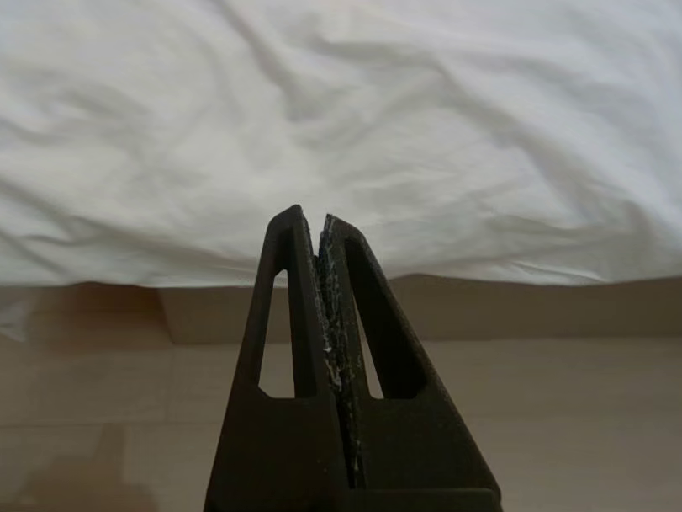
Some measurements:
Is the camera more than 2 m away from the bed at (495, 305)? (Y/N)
N.
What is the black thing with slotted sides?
A gripper
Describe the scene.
A dark two-fingered gripper points toward a wrinkled white fabric surface that looks like bedding. Below the fabric's edge there is a plain base and a pale floor. The gripper's fingers are nearly closed and nothing is clearly held between them.
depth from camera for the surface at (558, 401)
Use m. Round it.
0.87 m.
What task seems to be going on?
Possibly making a bed or handling bedding
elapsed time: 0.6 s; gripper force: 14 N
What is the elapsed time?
0.6 s
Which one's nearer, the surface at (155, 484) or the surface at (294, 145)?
The surface at (294, 145).
